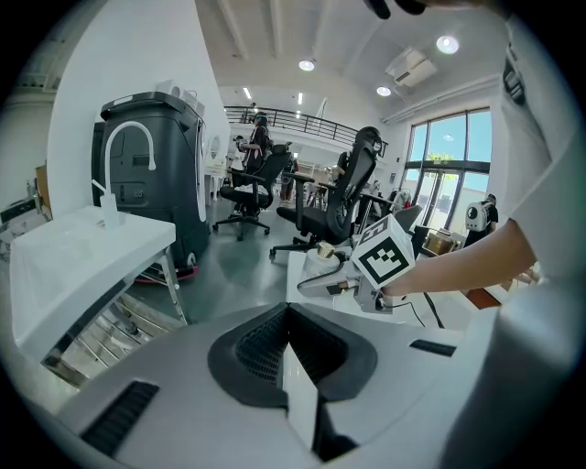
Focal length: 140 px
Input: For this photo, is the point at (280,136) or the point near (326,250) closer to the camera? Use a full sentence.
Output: Of the point at (280,136) and the point near (326,250), the shallower in depth is the point near (326,250).
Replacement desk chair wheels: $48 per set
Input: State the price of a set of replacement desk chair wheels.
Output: A set of replacement desk chair wheels costs $48.
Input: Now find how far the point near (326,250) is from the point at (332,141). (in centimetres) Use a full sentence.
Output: The segment joining the point at (332,141) and the point near (326,250) has a length of 599.1 centimetres.
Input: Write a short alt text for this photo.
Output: A fisheye view of a bright, high-ceilinged workspace with office chairs, a white table and a person's arm reaching in from the right.
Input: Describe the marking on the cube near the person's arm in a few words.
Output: Black-and-white square marker pattern
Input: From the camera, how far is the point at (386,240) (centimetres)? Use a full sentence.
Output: In camera coordinates, the point at (386,240) has a depth of 15.1 centimetres.
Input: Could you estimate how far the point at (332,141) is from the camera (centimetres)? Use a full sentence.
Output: The z-distance from the camera to the point at (332,141) is 467.2 centimetres.
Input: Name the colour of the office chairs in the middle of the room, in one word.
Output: Black
